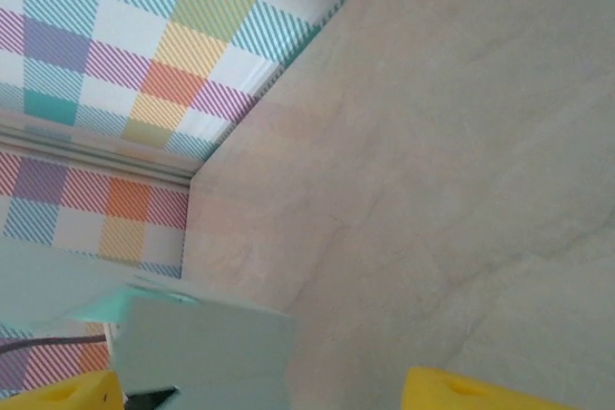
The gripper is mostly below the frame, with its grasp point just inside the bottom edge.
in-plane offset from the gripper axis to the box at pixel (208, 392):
1.0 in left, 3.9 in down.
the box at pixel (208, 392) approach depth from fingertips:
3.6 in.
